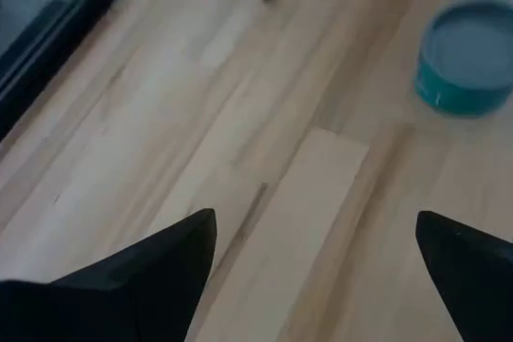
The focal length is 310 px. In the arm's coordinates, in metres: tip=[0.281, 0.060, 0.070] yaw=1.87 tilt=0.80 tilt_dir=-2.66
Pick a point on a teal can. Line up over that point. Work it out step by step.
Teal can: pixel (482, 47)
Spot straight below the gripper: (337, 262)
Offset right in the picture ≈ 0.093 m
Offset up in the picture ≈ 0.114 m
Picture right, in the arm's axes = (cos(yaw), sin(yaw)) = (cos(1.87), sin(1.87)) = (-0.295, 0.956)
Picture up, in the arm's axes = (-sin(yaw), cos(yaw)) = (-0.956, -0.295)
Move = offset right · picture right + offset up · picture up = 0.093 · (-0.295, 0.956) + 0.114 · (-0.956, -0.295) = (-0.136, 0.055) m
Goal = tip + move = (0.281, 0.060) + (-0.136, 0.055) = (0.145, 0.115) m
Length of the move = √((-0.136)² + 0.055²) = 0.147 m
Lined up to begin with (within 0.02 m)? 0.147 ≥ 0.02, so no
